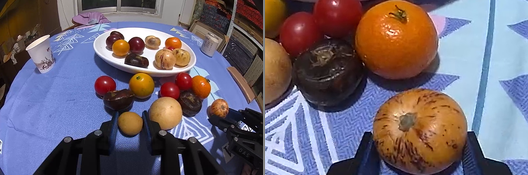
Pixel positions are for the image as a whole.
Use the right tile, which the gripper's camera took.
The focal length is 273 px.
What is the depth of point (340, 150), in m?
0.130
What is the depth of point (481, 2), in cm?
20.2
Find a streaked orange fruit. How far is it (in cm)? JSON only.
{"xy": [420, 130], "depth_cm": 10.2}
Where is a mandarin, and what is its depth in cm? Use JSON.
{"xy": [397, 39], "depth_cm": 13.3}
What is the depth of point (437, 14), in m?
0.195
